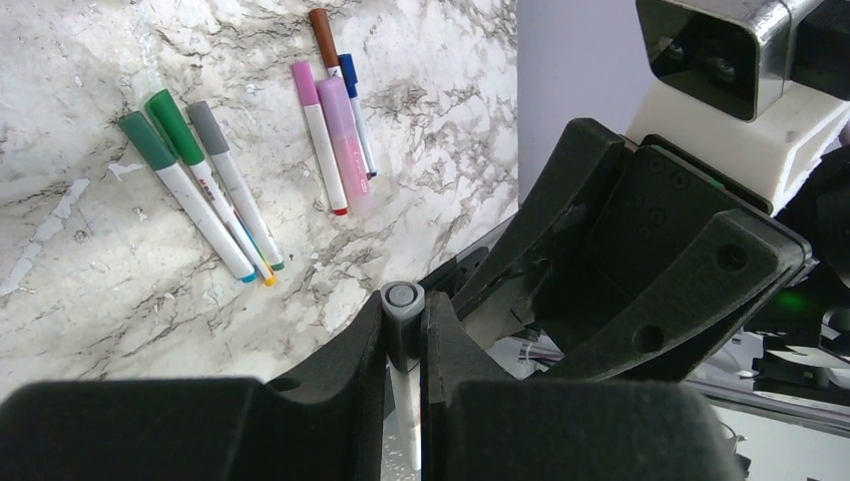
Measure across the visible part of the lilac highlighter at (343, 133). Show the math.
Actual span ≈ 12.3 cm
Edge pixels: (328, 78), (365, 214)
Span in the image = sqrt((365 - 328)^2 + (214 - 78)^2) = 141 px
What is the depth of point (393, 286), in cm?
12.7
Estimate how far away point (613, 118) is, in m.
0.687
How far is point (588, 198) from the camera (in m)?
0.162
